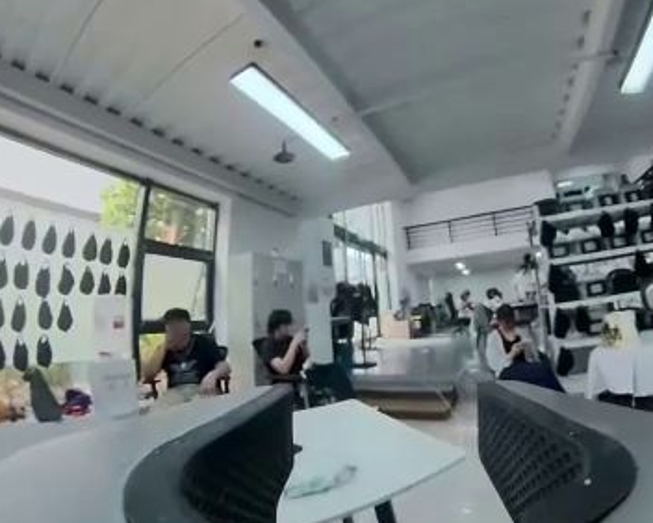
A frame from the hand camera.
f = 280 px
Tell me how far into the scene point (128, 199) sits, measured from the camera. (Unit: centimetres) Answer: 267.9 cm
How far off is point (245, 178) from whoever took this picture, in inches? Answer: 138.3 in
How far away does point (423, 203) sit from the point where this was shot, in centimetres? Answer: 493.4 cm
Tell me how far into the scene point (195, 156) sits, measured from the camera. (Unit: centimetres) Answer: 290.6 cm
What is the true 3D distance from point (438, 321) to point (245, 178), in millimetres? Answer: 4033 mm
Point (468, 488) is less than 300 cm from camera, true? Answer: Yes
